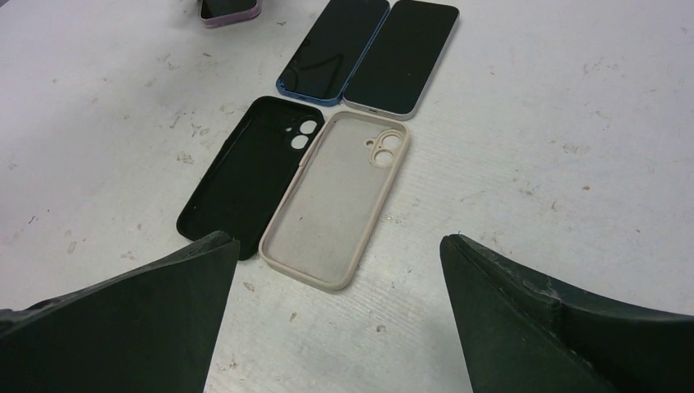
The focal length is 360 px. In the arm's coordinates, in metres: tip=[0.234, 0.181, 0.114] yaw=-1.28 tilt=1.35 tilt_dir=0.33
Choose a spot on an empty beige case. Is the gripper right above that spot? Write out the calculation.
Empty beige case: pixel (340, 200)
Where the gripper would land: (366, 296)
Gap right in the image ≈ -0.019 m
Gap up in the image ≈ 0.077 m
Image right, in the arm's axes = (cos(yaw), sin(yaw)) = (cos(-1.28), sin(-1.28)) = (0.287, -0.958)
Image up, in the arm's axes = (-sin(yaw), cos(yaw)) = (0.958, 0.287)
Move = gap right × image right + gap up × image up = -0.019 × (0.287, -0.958) + 0.077 × (0.958, 0.287) = (0.068, 0.040) m
Target = tip + move = (0.234, 0.181) + (0.068, 0.040) = (0.302, 0.221) m
Length of the move = √(0.068² + 0.040²) = 0.079 m
Lined up (within 0.02 m)? 0.079 ≥ 0.02, so no
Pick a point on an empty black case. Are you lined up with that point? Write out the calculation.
Empty black case: pixel (250, 176)
Where the gripper would land: (366, 296)
Gap right in the image ≈ -0.098 m
Gap up in the image ≈ 0.105 m
Image right, in the arm's axes = (cos(yaw), sin(yaw)) = (cos(-1.28), sin(-1.28)) = (0.287, -0.958)
Image up, in the arm's axes = (-sin(yaw), cos(yaw)) = (0.958, 0.287)
Move = gap right × image right + gap up × image up = -0.098 × (0.287, -0.958) + 0.105 × (0.958, 0.287) = (0.072, 0.124) m
Target = tip + move = (0.234, 0.181) + (0.072, 0.124) = (0.306, 0.305) m
Length of the move = √(0.072² + 0.124²) = 0.143 m
Lined up (within 0.02 m)? 0.143 ≥ 0.02, so no
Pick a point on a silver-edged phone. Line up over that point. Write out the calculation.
Silver-edged phone: pixel (401, 56)
Where the gripper would land: (366, 296)
Gap right in the image ≈ 0.040 m
Gap up in the image ≈ 0.225 m
Image right, in the arm's axes = (cos(yaw), sin(yaw)) = (cos(-1.28), sin(-1.28)) = (0.287, -0.958)
Image up, in the arm's axes = (-sin(yaw), cos(yaw)) = (0.958, 0.287)
Move = gap right × image right + gap up × image up = 0.040 × (0.287, -0.958) + 0.225 × (0.958, 0.287) = (0.227, 0.026) m
Target = tip + move = (0.234, 0.181) + (0.227, 0.026) = (0.461, 0.207) m
Length of the move = √(0.227² + 0.026²) = 0.228 m
Lined up to begin with (within 0.02 m)? 0.228 ≥ 0.02, so no
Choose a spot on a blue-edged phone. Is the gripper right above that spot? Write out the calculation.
Blue-edged phone: pixel (334, 50)
Where the gripper would land: (366, 296)
Gap right in the image ≈ -0.026 m
Gap up in the image ≈ 0.246 m
Image right, in the arm's axes = (cos(yaw), sin(yaw)) = (cos(-1.28), sin(-1.28)) = (0.287, -0.958)
Image up, in the arm's axes = (-sin(yaw), cos(yaw)) = (0.958, 0.287)
Move = gap right × image right + gap up × image up = -0.026 × (0.287, -0.958) + 0.246 × (0.958, 0.287) = (0.228, 0.096) m
Target = tip + move = (0.234, 0.181) + (0.228, 0.096) = (0.462, 0.277) m
Length of the move = √(0.228² + 0.096²) = 0.247 m
Lined up (within 0.02 m)? 0.247 ≥ 0.02, so no
